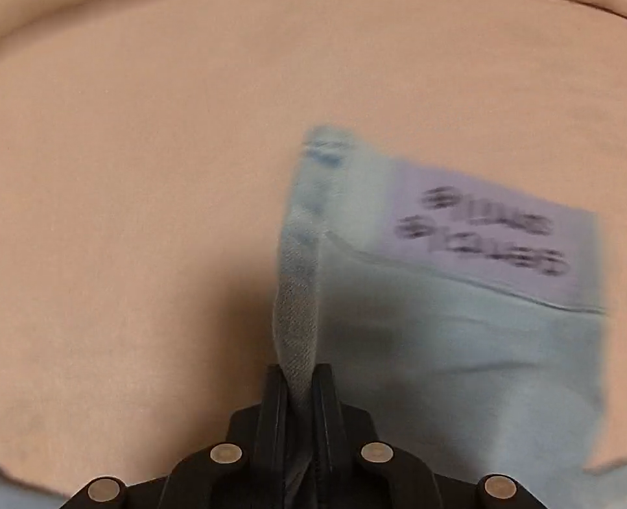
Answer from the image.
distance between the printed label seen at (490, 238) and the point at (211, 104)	11 cm
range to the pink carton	not in this picture
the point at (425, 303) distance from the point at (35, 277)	13 cm
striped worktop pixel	no striped worktop in this image
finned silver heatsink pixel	not in frame
